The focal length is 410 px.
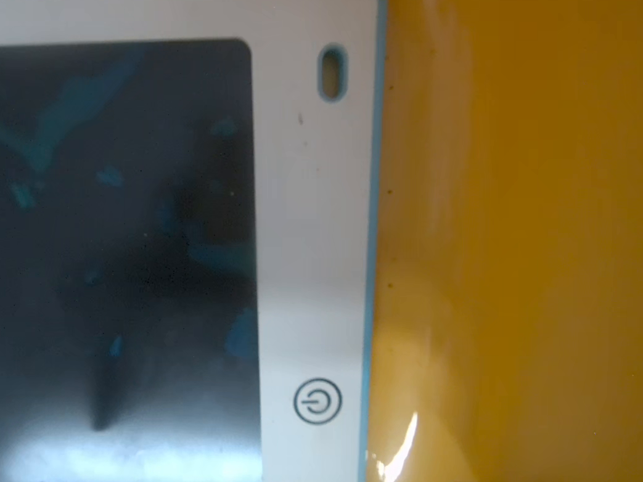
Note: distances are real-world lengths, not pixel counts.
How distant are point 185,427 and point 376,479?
4.7 centimetres

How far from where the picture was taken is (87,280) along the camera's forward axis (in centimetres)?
7.8

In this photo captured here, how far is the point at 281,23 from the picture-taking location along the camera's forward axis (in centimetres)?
7.8

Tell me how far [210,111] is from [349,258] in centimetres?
3.9

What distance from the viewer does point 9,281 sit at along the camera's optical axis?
7.5 cm

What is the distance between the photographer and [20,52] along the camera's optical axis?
0.070 m

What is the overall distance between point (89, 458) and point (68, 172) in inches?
2.34

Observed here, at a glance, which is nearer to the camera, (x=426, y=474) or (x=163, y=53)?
(x=163, y=53)

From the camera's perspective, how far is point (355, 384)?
0.306 ft

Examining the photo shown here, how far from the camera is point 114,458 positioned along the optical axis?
8.6 cm

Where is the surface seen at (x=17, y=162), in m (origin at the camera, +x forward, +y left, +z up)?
(0.072, 0.058, 0.014)

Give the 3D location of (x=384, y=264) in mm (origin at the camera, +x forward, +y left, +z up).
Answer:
(91, -12, -5)

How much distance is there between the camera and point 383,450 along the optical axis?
0.099 m

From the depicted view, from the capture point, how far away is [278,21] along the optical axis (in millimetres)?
77

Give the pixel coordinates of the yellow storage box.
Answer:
(619, 223)

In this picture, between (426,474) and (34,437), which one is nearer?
(34,437)

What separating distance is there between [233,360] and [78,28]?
66mm
